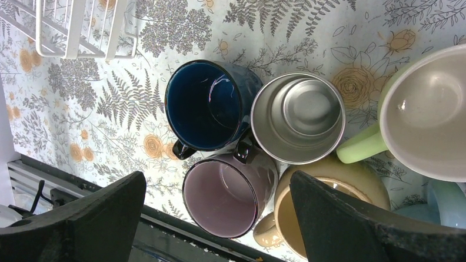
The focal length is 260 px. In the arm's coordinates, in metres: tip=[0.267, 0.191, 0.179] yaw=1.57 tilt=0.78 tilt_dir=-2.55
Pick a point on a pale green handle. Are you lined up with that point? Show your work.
Pale green handle: at (364, 145)
Spot straight below the gripper: (277, 136)
Error right in the picture ≈ 0.074 m
Error up in the picture ≈ 0.006 m (measured in the arm's xy plane; from this camera angle, the point appears below the landing spot)
Picture right, in the arm's axes = (cos(yaw), sin(yaw)) = (cos(1.57), sin(1.57)) = (0.001, 1.000)
Picture up, in the arm's axes = (-sin(yaw), cos(yaw)) = (-1.000, 0.001)
Move = error right · picture right + error up · picture up = 0.074 · (0.001, 1.000) + 0.006 · (-1.000, 0.001) = (-0.006, 0.074) m
Target = tip + move = (0.267, 0.191) + (-0.006, 0.074) = (0.261, 0.265) m
Length of the move = √((-0.006)² + 0.074²) = 0.074 m
Lined up (within 0.02 m)? 0.074 ≥ 0.02, so no
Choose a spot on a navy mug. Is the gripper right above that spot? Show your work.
Navy mug: at (213, 88)
Spot straight below the gripper: (277, 136)
Error right in the picture ≈ -0.097 m
Error up in the picture ≈ 0.044 m
Picture right, in the arm's axes = (cos(yaw), sin(yaw)) = (cos(1.57), sin(1.57)) = (0.001, 1.000)
Picture up, in the arm's axes = (-sin(yaw), cos(yaw)) = (-1.000, 0.001)
Move = error right · picture right + error up · picture up = -0.097 · (0.001, 1.000) + 0.044 · (-1.000, 0.001) = (-0.044, -0.097) m
Target = tip + move = (0.267, 0.191) + (-0.044, -0.097) = (0.223, 0.094) m
Length of the move = √((-0.044)² + (-0.097)²) = 0.107 m
Lined up (within 0.02 m)? 0.107 ≥ 0.02, so no
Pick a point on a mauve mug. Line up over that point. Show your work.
Mauve mug: at (229, 185)
Spot straight below the gripper: (277, 136)
Error right in the picture ≈ -0.073 m
Error up in the picture ≈ -0.082 m
Picture right, in the arm's axes = (cos(yaw), sin(yaw)) = (cos(1.57), sin(1.57)) = (0.001, 1.000)
Picture up, in the arm's axes = (-sin(yaw), cos(yaw)) = (-1.000, 0.001)
Move = error right · picture right + error up · picture up = -0.073 · (0.001, 1.000) + (-0.082) · (-1.000, 0.001) = (0.082, -0.073) m
Target = tip + move = (0.267, 0.191) + (0.082, -0.073) = (0.349, 0.118) m
Length of the move = √(0.082² + (-0.073)²) = 0.110 m
Lined up before the move (within 0.02 m)? 0.110 ≥ 0.02, so no
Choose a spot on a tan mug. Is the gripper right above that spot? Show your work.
Tan mug: at (352, 178)
Spot straight below the gripper: (277, 136)
Error right in the picture ≈ 0.070 m
Error up in the picture ≈ -0.023 m
Picture right, in the arm's axes = (cos(yaw), sin(yaw)) = (cos(1.57), sin(1.57)) = (0.001, 1.000)
Picture up, in the arm's axes = (-sin(yaw), cos(yaw)) = (-1.000, 0.001)
Move = error right · picture right + error up · picture up = 0.070 · (0.001, 1.000) + (-0.023) · (-1.000, 0.001) = (0.023, 0.070) m
Target = tip + move = (0.267, 0.191) + (0.023, 0.070) = (0.290, 0.261) m
Length of the move = √(0.023² + 0.070²) = 0.074 m
Lined up (within 0.02 m)? 0.074 ≥ 0.02, so no
